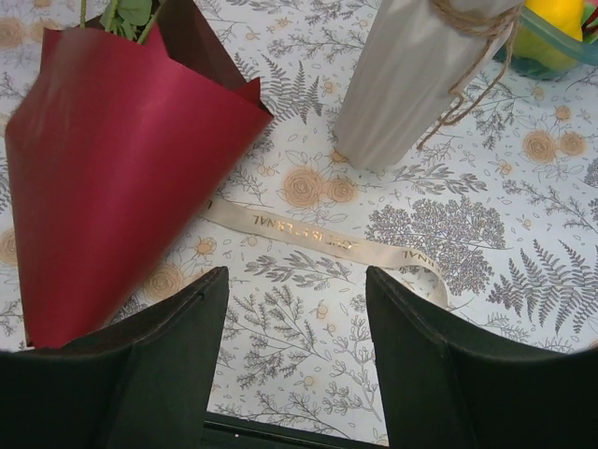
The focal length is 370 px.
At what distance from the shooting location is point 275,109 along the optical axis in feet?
1.323

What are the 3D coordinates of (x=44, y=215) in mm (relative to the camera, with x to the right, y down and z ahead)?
(-202, -10, 288)

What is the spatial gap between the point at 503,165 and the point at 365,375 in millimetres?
277

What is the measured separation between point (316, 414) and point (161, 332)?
31.4 cm

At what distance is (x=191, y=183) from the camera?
11.89 inches

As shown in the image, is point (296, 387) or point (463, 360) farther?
point (296, 387)

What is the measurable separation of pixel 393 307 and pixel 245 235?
0.932 feet

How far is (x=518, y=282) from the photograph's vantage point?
389 millimetres

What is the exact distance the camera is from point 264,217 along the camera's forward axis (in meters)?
0.381

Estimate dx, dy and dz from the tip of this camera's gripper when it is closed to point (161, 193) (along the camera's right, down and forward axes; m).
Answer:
(-0.108, -0.047, 0.141)

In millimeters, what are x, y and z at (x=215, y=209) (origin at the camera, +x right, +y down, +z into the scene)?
(-86, -20, 377)

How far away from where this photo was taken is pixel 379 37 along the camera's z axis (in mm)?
235

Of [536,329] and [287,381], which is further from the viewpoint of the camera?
[536,329]

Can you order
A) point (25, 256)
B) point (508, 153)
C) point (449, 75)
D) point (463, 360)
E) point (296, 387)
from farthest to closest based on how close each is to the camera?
point (508, 153) > point (296, 387) > point (25, 256) > point (449, 75) > point (463, 360)

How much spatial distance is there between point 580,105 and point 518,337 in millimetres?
287

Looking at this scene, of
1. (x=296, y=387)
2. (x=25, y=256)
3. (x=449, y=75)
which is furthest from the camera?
(x=296, y=387)

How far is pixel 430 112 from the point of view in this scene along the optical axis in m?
0.269

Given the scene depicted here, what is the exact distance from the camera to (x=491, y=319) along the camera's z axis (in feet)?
1.246

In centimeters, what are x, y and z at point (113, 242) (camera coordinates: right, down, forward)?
(-14.5, 1.1, 28.5)

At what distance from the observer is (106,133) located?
26.8cm

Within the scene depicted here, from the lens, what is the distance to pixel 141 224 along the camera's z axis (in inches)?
11.51

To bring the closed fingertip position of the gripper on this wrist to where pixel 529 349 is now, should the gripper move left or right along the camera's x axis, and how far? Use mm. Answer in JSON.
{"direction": "right", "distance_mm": 48}

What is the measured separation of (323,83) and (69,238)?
298 millimetres

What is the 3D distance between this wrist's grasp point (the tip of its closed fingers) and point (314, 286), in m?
0.227

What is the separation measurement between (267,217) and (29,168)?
210 millimetres

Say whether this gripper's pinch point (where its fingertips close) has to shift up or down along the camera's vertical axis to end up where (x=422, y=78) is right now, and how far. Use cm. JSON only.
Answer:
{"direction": "up", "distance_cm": 11.4}

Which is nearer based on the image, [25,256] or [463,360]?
[463,360]
